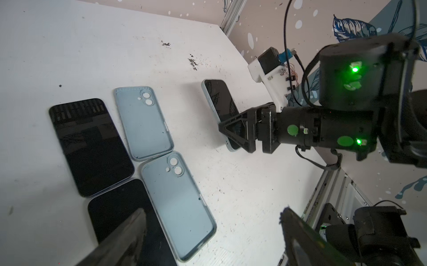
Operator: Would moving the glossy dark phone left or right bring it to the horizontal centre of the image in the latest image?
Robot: right
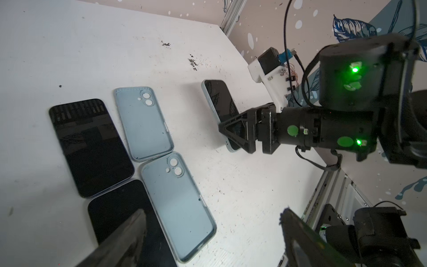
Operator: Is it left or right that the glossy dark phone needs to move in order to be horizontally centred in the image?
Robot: right
